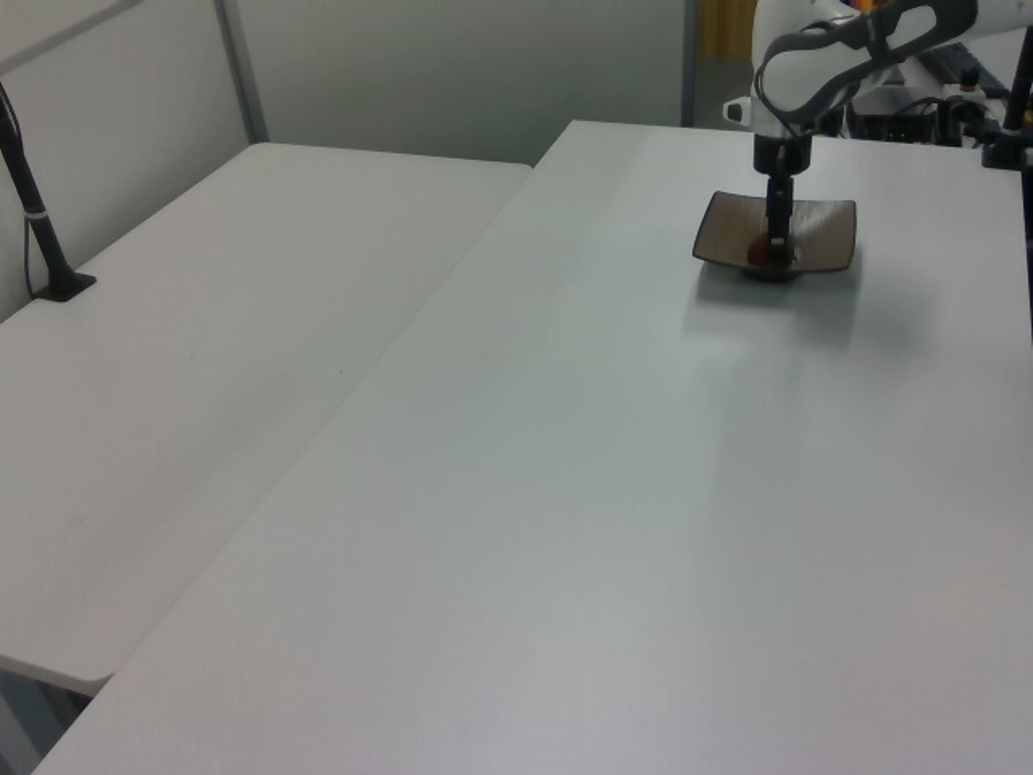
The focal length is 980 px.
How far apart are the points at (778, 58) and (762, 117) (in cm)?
15.2
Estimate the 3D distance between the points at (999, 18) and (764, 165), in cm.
36.9
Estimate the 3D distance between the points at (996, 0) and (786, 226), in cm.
39.1
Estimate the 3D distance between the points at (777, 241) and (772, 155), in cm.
11.7
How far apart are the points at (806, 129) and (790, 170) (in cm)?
5.6
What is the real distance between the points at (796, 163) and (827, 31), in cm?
20.1
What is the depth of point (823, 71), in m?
1.095
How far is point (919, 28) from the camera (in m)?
1.013
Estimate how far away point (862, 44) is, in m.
1.056
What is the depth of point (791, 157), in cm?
129.4
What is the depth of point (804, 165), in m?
1.309
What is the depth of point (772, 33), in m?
1.212
